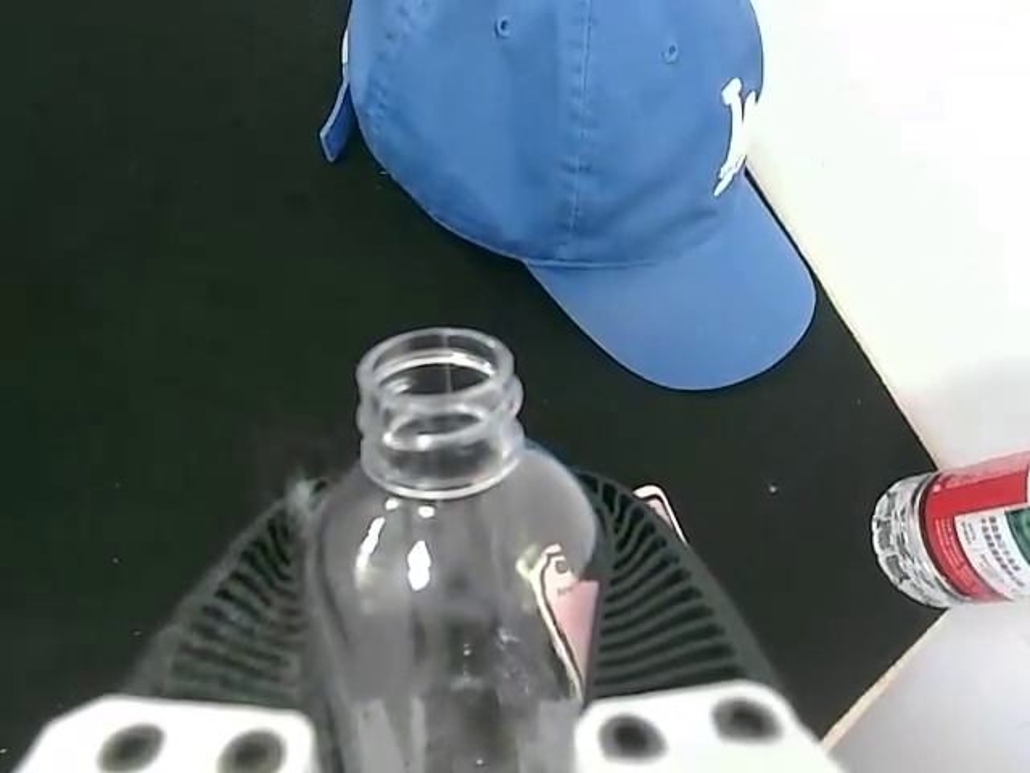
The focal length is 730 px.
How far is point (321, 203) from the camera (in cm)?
30.8
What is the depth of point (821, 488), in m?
0.35
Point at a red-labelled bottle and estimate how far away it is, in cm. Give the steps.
Position in the image: (958, 533)
Edges: (947, 470), (963, 603)
Size in the image = sqrt((963 - 947)**2 + (603 - 470)**2) = 134 px
Physical size ~ 5.7 cm
Distance from the camera = focal length * physical size / size in the image = 730 * 5.7 / 134 = 31.1 cm
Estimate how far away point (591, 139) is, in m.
0.27
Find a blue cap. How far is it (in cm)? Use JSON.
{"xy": [580, 161], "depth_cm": 27.6}
